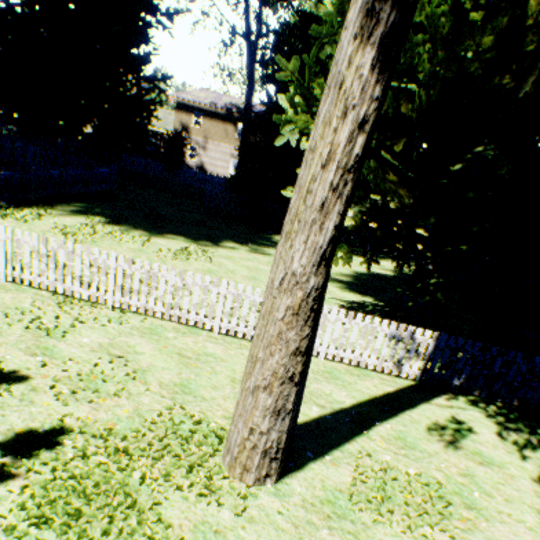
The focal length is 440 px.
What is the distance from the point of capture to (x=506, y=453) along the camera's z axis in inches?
300

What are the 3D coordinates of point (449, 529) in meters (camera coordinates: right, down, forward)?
(2.42, 3.49, 5.37)

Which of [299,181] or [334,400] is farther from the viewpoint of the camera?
[334,400]

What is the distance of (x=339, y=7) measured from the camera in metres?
9.80

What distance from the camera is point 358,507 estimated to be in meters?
5.53

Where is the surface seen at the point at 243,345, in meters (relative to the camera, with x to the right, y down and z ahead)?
(-0.60, 1.75, 9.86)

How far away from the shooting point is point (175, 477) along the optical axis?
5.46 metres

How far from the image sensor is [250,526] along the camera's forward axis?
489cm

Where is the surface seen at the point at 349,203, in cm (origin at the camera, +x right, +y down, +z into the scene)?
(88, -69, 495)

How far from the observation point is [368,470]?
6.36 metres

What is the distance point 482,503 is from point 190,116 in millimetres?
51807

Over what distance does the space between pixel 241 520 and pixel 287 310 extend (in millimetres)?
2597

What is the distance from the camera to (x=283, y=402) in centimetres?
533

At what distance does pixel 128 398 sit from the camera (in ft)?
22.9

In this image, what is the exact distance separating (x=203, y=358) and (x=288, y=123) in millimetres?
6563

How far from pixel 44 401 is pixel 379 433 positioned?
546 centimetres

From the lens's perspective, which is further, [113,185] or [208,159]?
[208,159]

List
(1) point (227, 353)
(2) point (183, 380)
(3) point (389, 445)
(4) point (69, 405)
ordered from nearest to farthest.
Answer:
(4) point (69, 405)
(3) point (389, 445)
(2) point (183, 380)
(1) point (227, 353)

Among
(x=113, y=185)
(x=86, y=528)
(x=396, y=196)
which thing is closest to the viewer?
(x=86, y=528)

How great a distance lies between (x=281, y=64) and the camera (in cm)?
1168

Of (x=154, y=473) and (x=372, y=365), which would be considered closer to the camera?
(x=154, y=473)

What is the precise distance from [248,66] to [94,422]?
131ft

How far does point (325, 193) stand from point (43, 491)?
14.9 ft
